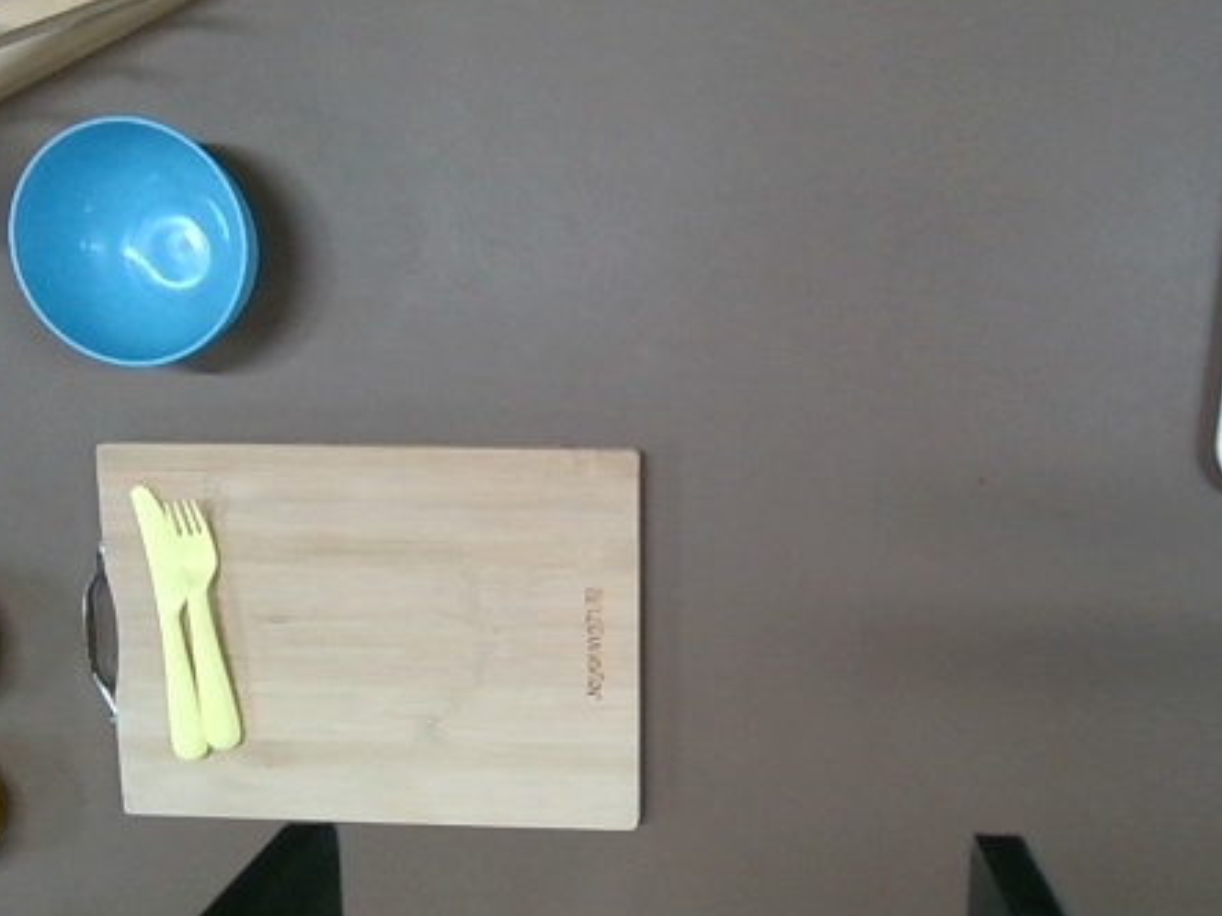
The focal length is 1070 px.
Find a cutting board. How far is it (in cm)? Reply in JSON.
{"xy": [428, 608], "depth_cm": 65.1}
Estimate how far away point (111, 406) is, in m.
0.65
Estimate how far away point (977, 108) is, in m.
0.61
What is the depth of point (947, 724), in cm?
66.6
